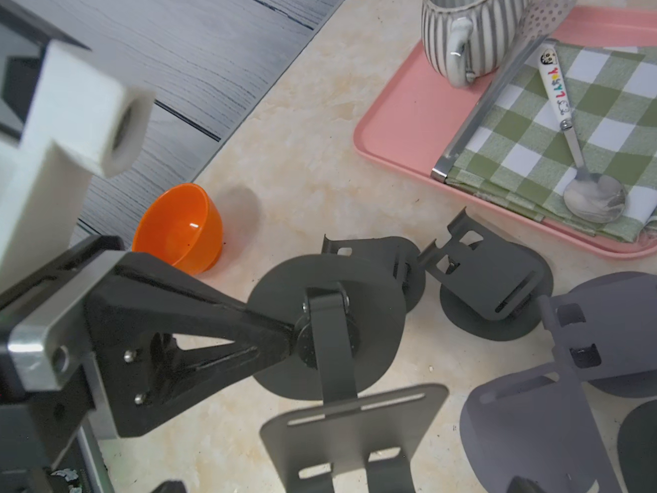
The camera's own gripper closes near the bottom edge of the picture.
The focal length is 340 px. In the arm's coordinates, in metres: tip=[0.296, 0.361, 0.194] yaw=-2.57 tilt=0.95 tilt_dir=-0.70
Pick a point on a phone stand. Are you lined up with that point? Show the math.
Phone stand: pixel (352, 429)
Going straight down, the gripper lands at: (440, 473)
Offset right in the picture ≈ -0.007 m
Offset up in the picture ≈ 0.017 m
Picture right, in the arm's axes = (cos(yaw), sin(yaw)) = (cos(-2.57), sin(-2.57)) = (-0.841, -0.541)
Picture up, in the arm's axes = (-sin(yaw), cos(yaw)) = (0.541, -0.841)
Move = offset right * picture right + offset up * picture up = -0.007 * (-0.841, -0.541) + 0.017 * (0.541, -0.841) = (0.015, -0.011) m
New position = tip + move = (0.296, 0.361) + (0.015, -0.011) = (0.311, 0.350) m
Length of the move = sqrt(0.015^2 + (-0.011)^2) = 0.019 m
Lined up (within 0.02 m)? 0.019 < 0.02, so yes
